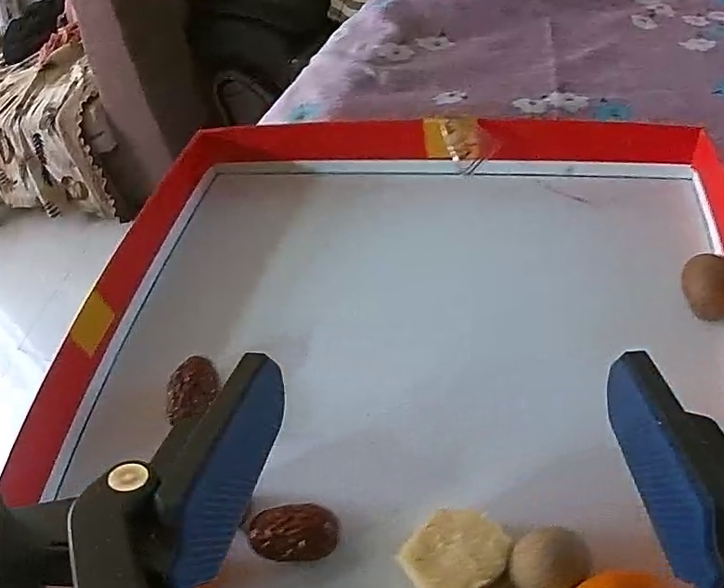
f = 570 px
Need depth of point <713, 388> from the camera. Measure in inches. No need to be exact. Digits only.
7
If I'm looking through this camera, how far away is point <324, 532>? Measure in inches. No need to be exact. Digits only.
6
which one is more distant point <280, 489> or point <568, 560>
point <280, 489>
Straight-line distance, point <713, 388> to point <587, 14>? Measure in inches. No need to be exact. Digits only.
13
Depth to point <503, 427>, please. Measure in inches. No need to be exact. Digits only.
7
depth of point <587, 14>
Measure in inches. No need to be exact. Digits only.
15
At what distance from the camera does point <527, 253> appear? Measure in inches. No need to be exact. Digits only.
9
